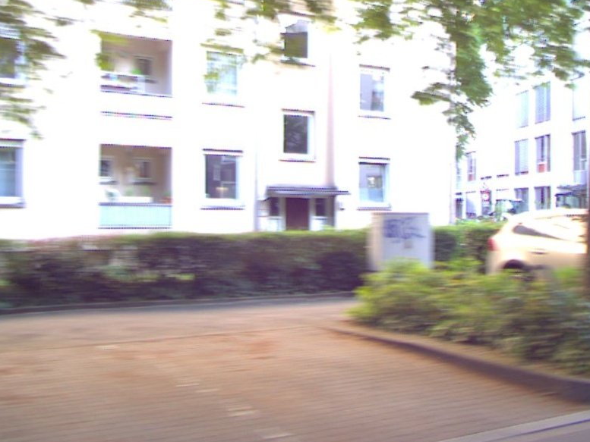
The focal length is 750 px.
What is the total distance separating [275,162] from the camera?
21885 millimetres

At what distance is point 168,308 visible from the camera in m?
10.4

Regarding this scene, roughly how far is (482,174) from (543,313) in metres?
51.5

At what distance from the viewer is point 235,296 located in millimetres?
11696

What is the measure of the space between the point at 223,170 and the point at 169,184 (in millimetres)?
1918

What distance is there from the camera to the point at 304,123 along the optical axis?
79.5 ft

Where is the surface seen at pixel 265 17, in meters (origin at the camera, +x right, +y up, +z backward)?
(-0.31, 2.05, -7.78)

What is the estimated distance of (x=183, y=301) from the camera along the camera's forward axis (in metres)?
11.0

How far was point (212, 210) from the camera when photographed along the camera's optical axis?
20583mm

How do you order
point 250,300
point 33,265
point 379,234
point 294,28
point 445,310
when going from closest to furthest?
1. point 294,28
2. point 445,310
3. point 33,265
4. point 250,300
5. point 379,234

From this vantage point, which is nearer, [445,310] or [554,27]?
[445,310]

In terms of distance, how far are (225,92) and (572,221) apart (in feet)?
47.8

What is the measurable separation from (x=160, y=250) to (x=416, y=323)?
14.5 feet

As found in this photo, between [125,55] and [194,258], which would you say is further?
[125,55]

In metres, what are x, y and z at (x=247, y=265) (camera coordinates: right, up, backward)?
(-0.79, -0.72, -12.45)

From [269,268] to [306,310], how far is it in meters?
2.23

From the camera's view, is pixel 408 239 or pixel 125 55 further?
pixel 125 55

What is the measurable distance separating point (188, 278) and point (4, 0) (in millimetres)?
5276

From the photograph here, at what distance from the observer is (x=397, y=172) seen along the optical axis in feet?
78.0

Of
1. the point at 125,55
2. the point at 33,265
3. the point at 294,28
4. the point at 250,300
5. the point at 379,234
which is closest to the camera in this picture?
the point at 294,28

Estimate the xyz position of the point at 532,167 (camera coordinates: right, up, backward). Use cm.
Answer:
(1555, 335, -4875)

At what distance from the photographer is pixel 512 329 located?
7.38 metres

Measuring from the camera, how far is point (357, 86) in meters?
26.2
